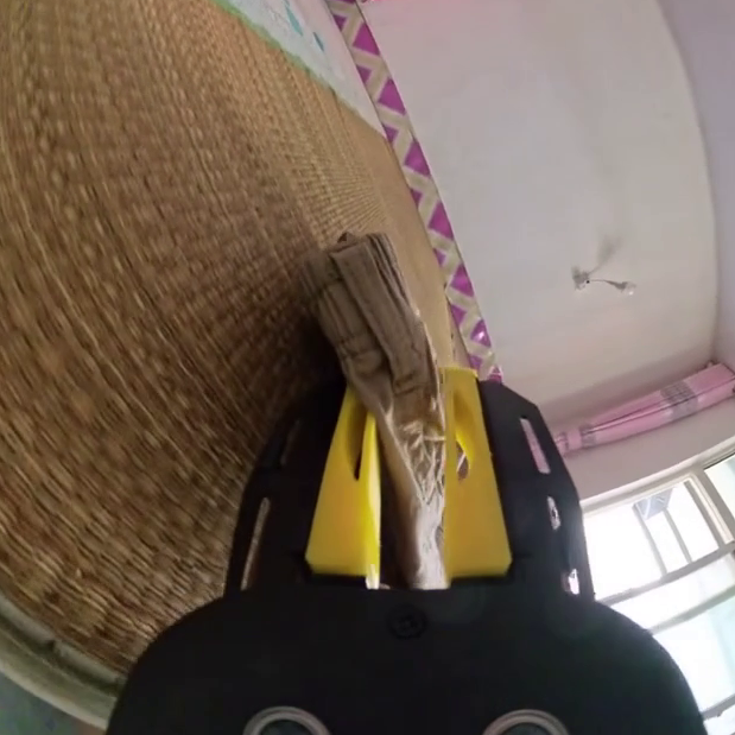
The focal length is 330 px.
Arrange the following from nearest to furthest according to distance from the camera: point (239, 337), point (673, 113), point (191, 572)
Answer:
point (191, 572) < point (239, 337) < point (673, 113)

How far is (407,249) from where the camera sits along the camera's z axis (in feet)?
4.109

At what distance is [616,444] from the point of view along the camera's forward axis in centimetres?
285.1

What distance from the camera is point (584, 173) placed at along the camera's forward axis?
197.8 centimetres

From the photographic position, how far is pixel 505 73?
5.536 feet

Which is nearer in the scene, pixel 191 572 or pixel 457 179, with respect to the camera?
pixel 191 572

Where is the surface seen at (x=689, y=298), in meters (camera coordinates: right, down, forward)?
(3.164, -0.704, 2.280)

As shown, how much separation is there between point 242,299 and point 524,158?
2645 mm

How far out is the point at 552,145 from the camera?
192.0 cm

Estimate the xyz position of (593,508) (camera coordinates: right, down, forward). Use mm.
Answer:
(2178, 1422, 2634)

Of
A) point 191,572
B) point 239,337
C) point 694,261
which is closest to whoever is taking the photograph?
point 191,572

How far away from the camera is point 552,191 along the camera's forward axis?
2130 mm

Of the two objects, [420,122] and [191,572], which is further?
[420,122]

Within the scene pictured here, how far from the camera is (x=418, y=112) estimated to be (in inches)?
78.61

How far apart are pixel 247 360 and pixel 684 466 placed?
3.930 metres

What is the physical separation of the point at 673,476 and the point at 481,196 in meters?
3.278

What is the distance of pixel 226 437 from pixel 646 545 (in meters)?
3.627

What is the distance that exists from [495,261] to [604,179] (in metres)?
1.164

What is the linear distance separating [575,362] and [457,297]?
1454 millimetres

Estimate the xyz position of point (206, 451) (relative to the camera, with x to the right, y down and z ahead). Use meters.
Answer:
(-0.093, 0.047, 0.179)

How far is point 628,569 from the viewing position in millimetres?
2068

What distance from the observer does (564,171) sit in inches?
79.32

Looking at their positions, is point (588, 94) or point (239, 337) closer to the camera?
point (239, 337)
